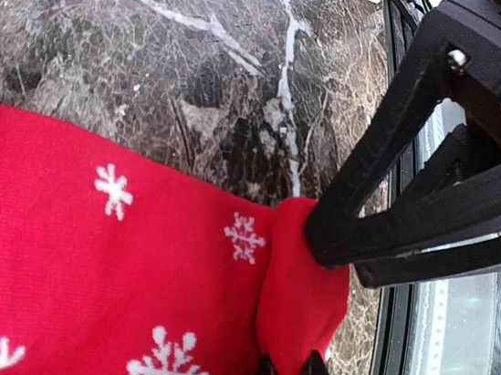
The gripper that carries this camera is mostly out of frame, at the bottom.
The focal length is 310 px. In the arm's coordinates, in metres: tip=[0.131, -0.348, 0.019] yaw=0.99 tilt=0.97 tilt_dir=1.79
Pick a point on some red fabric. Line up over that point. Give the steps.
Red fabric: at (102, 288)
Going straight down, the gripper lands at: (264, 354)
Error right in the image: about -0.056 m
Error up in the image: about 0.025 m
Image right, in the arm's axes = (cos(yaw), sin(yaw)) = (cos(0.99), sin(0.99)) = (0.549, 0.836)
Image up, in the arm's axes = (-sin(yaw), cos(yaw)) = (-0.836, 0.549)
Move = error right * image right + error up * image up = -0.056 * (0.549, 0.836) + 0.025 * (-0.836, 0.549) = (-0.052, -0.033) m
Goal = tip + move = (0.131, -0.348) + (-0.052, -0.033) = (0.079, -0.381) m
Distance to move = sqrt((-0.052)^2 + (-0.033)^2) = 0.062 m
Lined up to begin with (within 0.02 m)? 0.062 >= 0.02, so no
